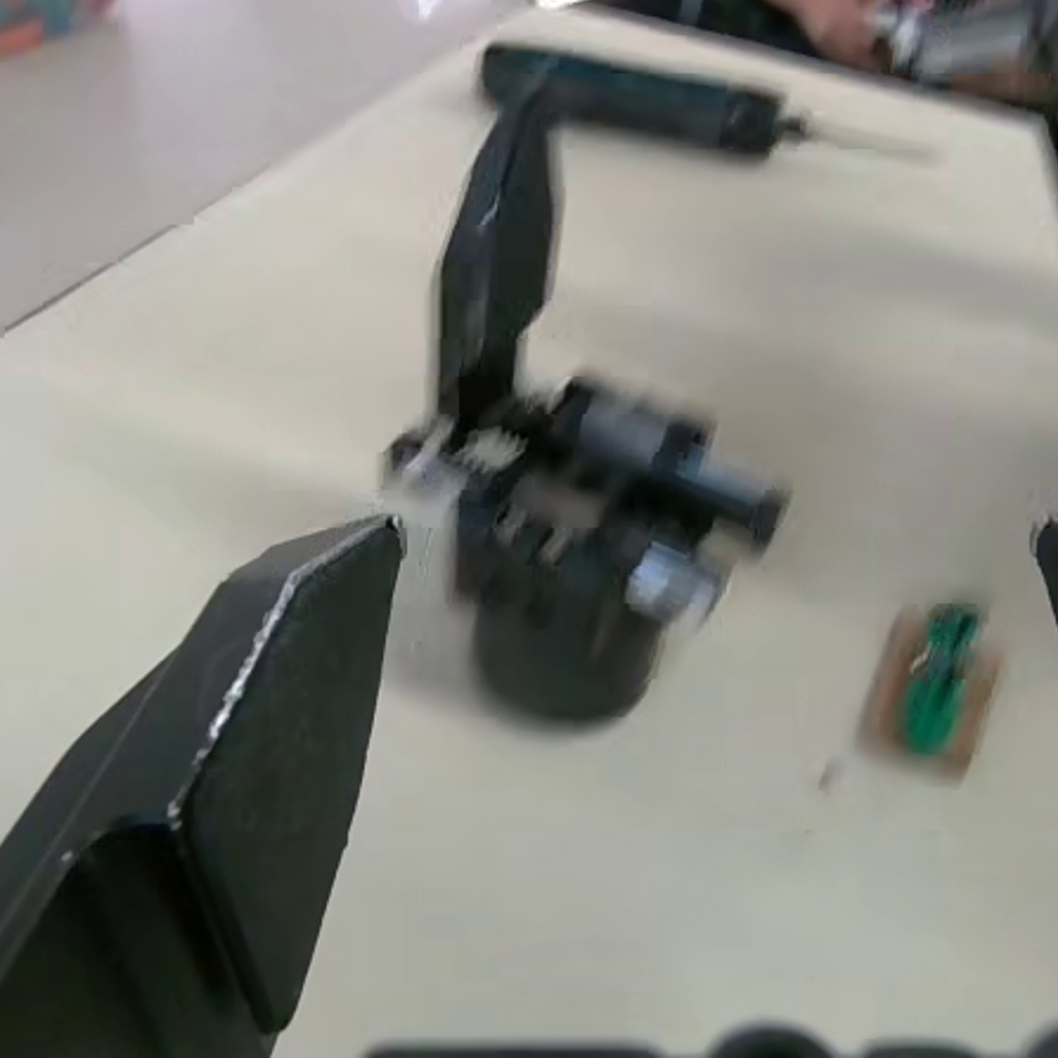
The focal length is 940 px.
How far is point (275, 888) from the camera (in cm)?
6.8
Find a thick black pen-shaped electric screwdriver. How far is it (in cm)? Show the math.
Pixel: (725, 117)
Endpoints: (699, 145), (712, 78)
Size in the image = √((712 - 699)² + (145 - 78)²) = 68 px
Actual size ≈ 3.5 cm
Distance from the camera = focal length × actual size / size in the image = 940 × 3.5 / 68 = 48.4 cm
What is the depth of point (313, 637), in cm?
7.6
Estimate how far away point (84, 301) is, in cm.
32.4
